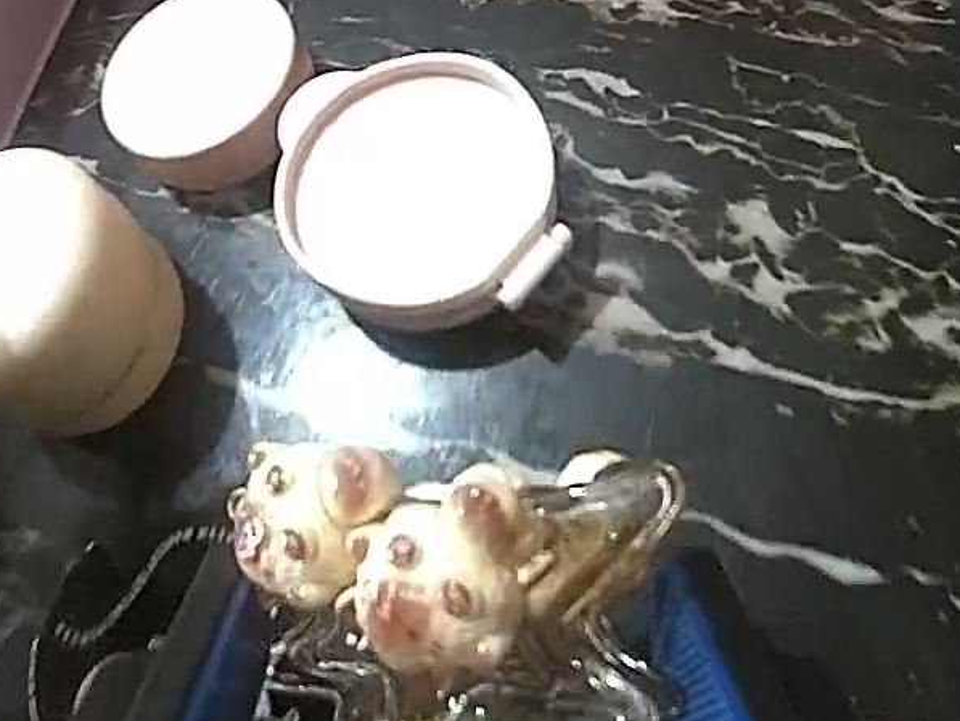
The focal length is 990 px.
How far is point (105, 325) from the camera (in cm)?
18.9
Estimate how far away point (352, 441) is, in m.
0.21
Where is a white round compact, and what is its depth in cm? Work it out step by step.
Location: (417, 174)
Endpoints: (278, 227), (553, 159)
Size in the image = sqrt((553 - 278)^2 + (227 - 159)^2) = 283 px
Physical size: about 5.8 cm
Distance = focal length * physical size / size in the image = 990 * 5.8 / 283 = 20.3 cm
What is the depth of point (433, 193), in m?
0.20
